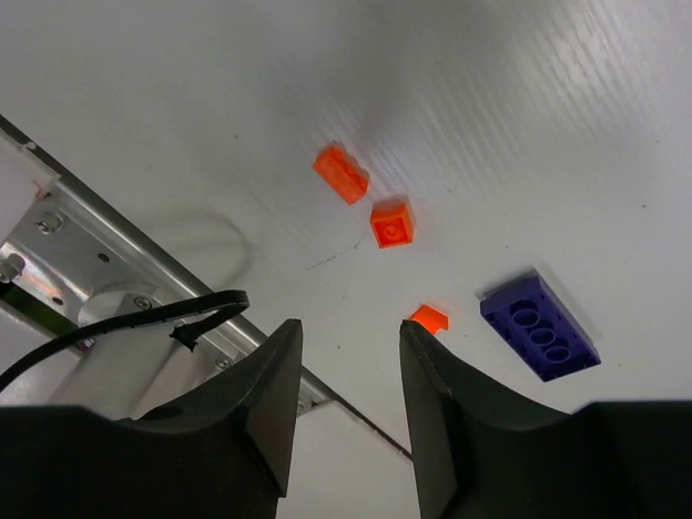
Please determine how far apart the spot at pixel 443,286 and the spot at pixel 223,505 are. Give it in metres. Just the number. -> 0.173
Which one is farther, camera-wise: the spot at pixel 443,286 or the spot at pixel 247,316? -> spot at pixel 247,316
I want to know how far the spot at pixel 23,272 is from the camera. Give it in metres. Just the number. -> 0.221
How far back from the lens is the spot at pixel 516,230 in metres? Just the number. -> 0.193
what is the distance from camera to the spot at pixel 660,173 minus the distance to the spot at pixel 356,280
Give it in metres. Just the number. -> -0.062
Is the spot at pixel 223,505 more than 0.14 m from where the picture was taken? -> No
